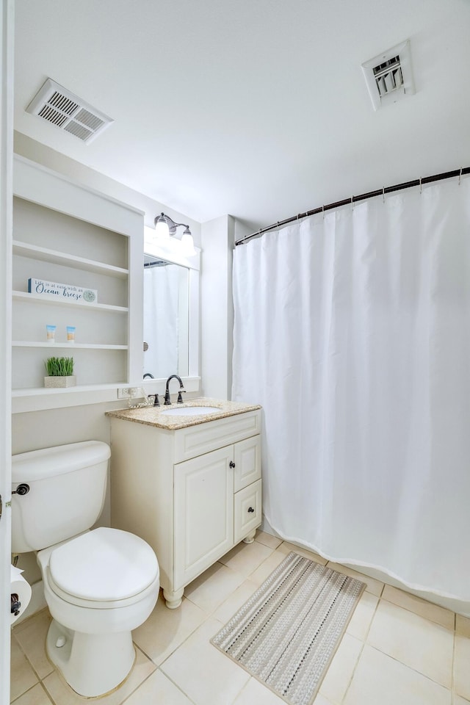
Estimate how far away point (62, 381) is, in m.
1.518
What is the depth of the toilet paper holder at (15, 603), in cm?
69.2
